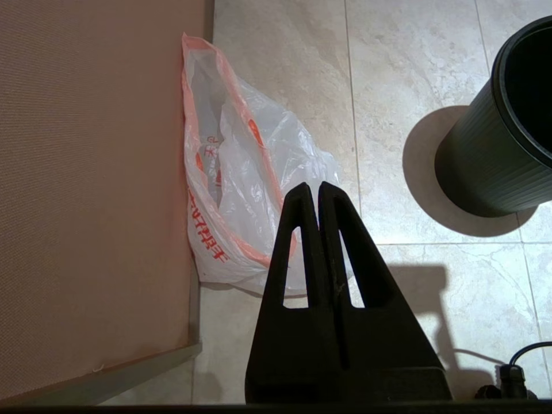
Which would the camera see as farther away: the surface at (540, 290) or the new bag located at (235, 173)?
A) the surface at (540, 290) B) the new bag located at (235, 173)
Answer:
A)
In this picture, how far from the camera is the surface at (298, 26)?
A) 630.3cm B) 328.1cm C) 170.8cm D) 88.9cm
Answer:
D)
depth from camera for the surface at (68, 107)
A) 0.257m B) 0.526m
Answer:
A)
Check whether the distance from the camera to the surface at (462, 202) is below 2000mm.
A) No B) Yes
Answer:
B)
